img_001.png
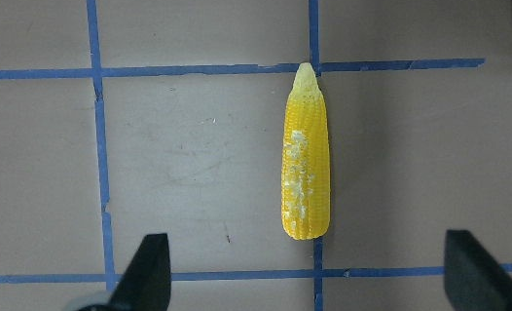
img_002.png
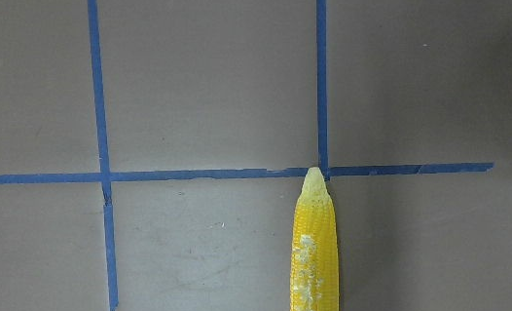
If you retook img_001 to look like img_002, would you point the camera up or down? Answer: Up.
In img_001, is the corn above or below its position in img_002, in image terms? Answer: Above.
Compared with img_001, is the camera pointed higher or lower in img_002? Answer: Higher.
